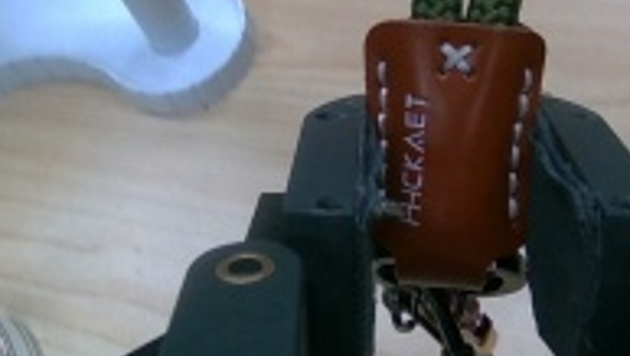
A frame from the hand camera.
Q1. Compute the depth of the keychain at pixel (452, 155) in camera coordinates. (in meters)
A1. 0.085 meters

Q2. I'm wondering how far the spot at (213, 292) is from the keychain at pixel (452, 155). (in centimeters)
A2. 3.3 centimeters

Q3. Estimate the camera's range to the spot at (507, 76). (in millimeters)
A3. 83 millimeters

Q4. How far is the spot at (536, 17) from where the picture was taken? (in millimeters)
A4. 265 millimeters

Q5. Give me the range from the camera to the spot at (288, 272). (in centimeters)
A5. 7.1 centimeters

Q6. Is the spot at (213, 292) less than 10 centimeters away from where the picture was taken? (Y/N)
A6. Y

